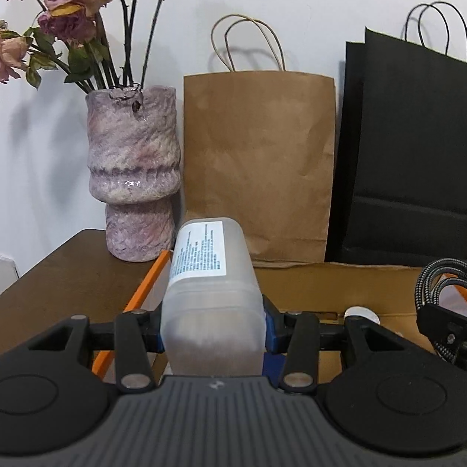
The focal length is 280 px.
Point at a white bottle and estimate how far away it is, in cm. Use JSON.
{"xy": [212, 328], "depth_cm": 9.6}
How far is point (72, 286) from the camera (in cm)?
33.0
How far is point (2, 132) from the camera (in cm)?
48.2
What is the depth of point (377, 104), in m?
0.244
